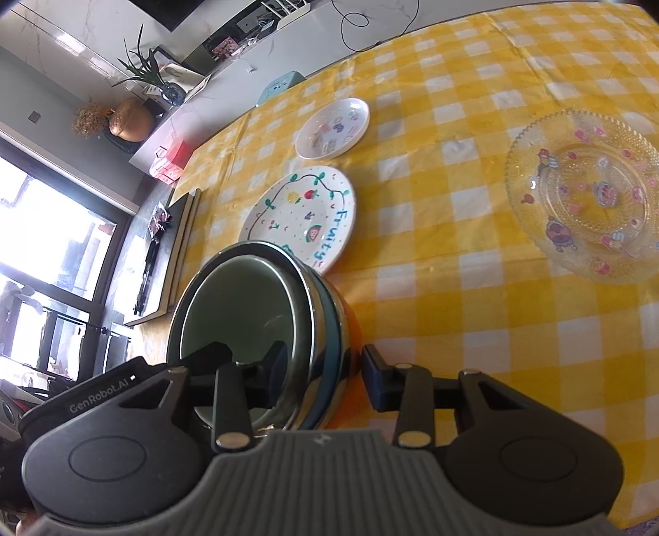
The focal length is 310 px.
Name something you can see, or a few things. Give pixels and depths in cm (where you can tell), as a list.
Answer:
- small white dish [333,128]: 33.1 cm
- white fruit-painted plate [304,214]: 29.5 cm
- clear glass plate [585,193]

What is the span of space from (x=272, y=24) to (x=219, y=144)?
119.1 cm

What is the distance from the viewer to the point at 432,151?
0.803 feet

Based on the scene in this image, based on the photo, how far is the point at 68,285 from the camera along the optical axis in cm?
176.9

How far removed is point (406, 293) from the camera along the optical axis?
0.213 meters

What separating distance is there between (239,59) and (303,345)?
5.380ft

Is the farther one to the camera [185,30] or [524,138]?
[185,30]

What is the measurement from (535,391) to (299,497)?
0.165 metres

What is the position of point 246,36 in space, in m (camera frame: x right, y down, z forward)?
(-0.440, -1.352, 1.289)

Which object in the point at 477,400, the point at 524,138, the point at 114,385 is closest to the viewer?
the point at 477,400

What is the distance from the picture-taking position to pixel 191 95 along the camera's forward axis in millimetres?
1431

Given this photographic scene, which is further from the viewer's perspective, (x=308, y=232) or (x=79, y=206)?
(x=79, y=206)

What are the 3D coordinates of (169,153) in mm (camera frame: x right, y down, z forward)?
(-954, -765, 1621)

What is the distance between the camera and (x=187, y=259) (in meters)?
0.414

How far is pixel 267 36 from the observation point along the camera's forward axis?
3.723 feet

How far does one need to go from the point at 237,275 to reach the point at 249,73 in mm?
1587

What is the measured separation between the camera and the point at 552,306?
15.1 cm

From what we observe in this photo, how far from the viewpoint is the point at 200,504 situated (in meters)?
0.037
